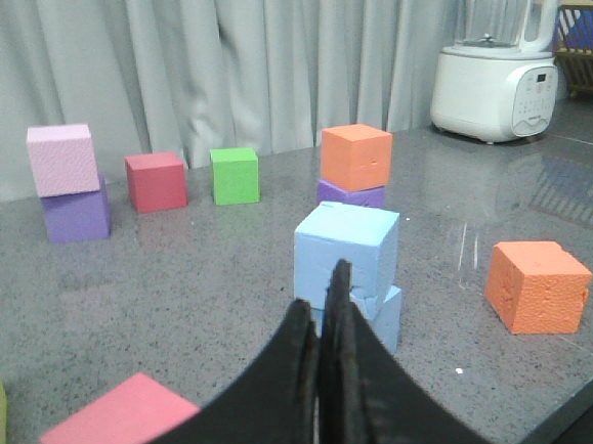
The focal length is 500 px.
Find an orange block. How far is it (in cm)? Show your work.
Pixel: (355, 150)
Edges: (322, 156), (391, 158)
Apparent span = √((391 - 322)² + (158 - 156)²) = 69 px
Actual span ≈ 8.1 cm
Distance from the camera = focal length × actual span / apparent span = 500 × 8.1 / 69 = 58.7 cm
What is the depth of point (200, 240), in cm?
58.1
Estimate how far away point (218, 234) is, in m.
0.597
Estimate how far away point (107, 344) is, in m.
0.409
